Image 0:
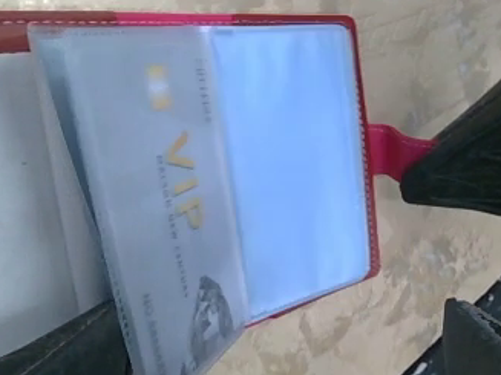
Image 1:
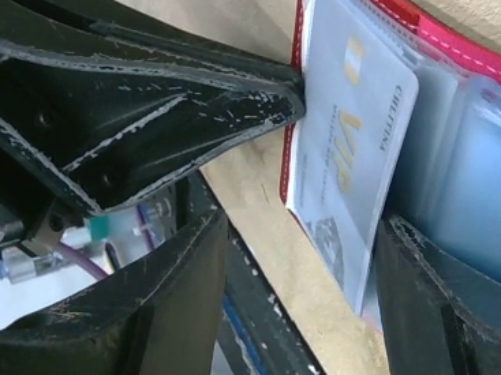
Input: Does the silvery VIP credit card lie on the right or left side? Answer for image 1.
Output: Right
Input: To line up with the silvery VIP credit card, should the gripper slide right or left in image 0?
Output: Left
